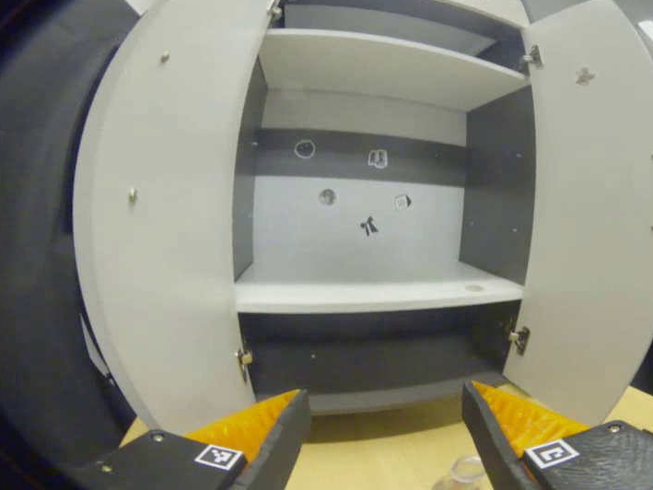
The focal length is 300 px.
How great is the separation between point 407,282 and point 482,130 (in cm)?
45.1

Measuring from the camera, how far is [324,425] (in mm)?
460

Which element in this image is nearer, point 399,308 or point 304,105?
point 399,308

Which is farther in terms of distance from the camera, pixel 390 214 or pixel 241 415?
pixel 390 214

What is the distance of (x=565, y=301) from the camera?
1.096 ft

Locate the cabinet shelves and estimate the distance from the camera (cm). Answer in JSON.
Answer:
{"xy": [375, 290], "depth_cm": 46.4}

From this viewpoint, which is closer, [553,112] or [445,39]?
[553,112]

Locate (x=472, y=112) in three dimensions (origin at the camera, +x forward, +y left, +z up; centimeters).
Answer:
(61.1, -35.6, 38.9)

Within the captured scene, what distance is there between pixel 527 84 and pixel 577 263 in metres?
0.408

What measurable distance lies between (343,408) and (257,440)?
0.358m

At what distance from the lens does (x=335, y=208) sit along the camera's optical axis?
2.193ft

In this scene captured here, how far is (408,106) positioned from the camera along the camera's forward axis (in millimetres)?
630

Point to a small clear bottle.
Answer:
(457, 484)

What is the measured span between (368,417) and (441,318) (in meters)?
0.335

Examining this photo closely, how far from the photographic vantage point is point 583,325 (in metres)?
0.288

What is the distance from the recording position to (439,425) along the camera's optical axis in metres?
0.428

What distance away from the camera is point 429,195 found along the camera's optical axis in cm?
67.6

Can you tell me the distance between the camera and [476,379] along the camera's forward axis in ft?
1.396

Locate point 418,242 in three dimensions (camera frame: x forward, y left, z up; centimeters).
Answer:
(69.8, -22.5, 0.6)
